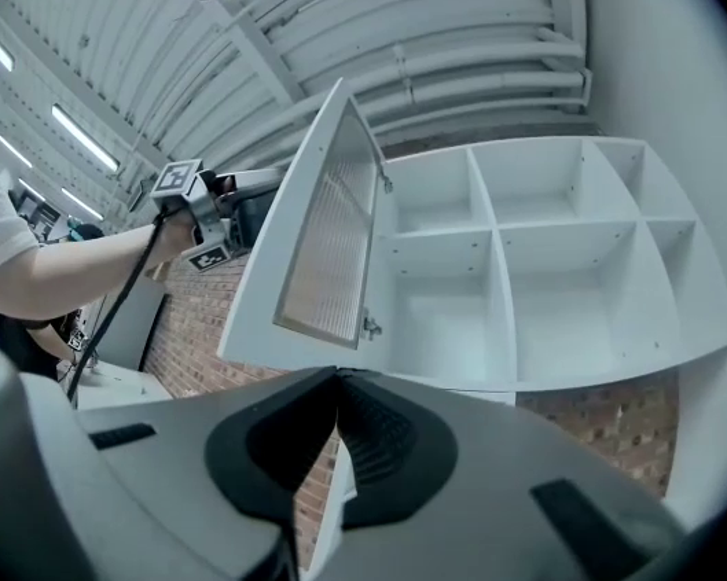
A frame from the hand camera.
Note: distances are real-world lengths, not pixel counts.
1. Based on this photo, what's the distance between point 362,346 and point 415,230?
Close to 52.5 cm.
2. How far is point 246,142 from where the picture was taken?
109.8 cm, roughly.
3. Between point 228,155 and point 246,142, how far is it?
The distance is about 24.3 cm.
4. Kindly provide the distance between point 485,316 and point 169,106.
Close to 276.7 cm.
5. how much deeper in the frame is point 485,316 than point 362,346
Approximately 13.8 cm.
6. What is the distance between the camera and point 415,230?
Point 415,230 sits about 76.3 cm away.
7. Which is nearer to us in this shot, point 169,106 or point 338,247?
The nearer one is point 338,247.
